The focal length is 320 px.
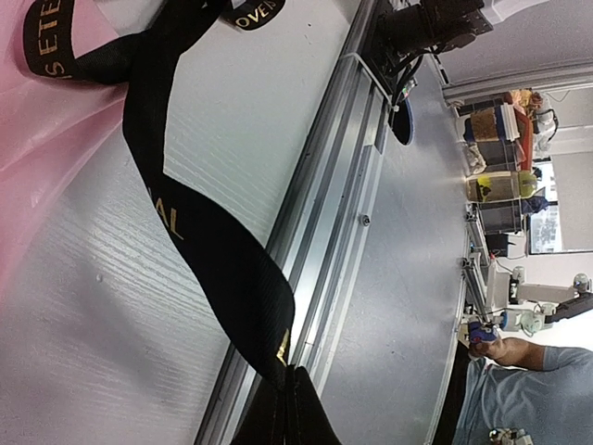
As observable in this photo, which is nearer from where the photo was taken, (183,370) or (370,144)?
(183,370)

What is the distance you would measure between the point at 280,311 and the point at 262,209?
0.130m

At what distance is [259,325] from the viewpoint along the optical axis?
0.094 metres

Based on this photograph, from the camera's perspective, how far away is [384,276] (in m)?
0.320

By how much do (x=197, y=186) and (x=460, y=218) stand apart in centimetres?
58.8

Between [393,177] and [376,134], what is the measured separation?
5.6 cm

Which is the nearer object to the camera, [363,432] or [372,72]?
[363,432]

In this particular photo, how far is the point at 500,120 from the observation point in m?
0.569

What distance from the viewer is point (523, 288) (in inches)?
29.31

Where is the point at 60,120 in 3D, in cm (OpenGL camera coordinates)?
(-10.8, 4.5, -11.8)

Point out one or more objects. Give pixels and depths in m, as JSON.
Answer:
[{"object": "grey-blue shirt", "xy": [527, 388], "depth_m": 0.608}]

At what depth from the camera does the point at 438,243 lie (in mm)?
473

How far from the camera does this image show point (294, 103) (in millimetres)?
253

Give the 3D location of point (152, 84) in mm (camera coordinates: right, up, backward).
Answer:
(-74, 72, -151)

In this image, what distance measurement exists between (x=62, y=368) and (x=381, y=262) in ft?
0.951

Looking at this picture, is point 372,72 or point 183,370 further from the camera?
point 372,72

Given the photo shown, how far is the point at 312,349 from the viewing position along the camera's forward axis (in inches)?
9.10

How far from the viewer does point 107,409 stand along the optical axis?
0.127 meters
